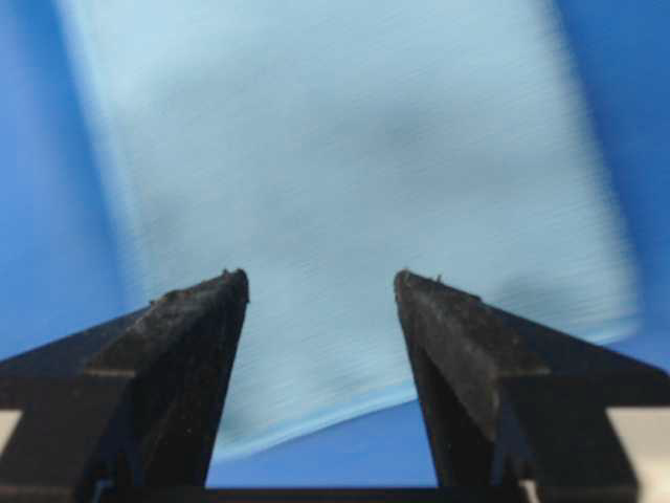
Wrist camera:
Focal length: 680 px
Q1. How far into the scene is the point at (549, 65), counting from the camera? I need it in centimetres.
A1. 21.6 centimetres

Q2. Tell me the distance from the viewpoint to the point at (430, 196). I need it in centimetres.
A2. 22.4 centimetres

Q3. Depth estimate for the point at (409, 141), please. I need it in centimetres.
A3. 22.6 centimetres

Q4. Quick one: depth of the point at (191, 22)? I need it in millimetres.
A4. 245 millimetres

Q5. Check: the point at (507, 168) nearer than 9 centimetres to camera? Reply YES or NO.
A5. NO

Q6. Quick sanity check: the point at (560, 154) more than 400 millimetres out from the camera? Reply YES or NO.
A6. NO

